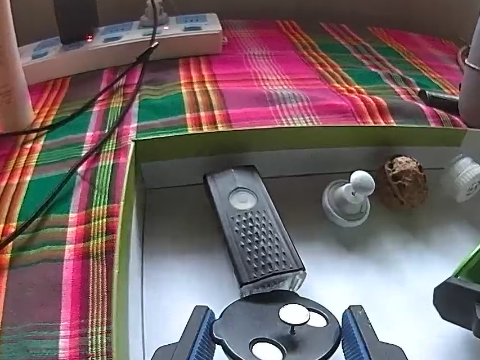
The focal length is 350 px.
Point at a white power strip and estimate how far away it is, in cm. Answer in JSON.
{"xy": [188, 35], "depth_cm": 29.1}
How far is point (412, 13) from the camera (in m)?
0.50
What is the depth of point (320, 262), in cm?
16.3
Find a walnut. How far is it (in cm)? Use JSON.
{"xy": [401, 182], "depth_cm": 17.5}
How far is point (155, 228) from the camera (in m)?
0.17
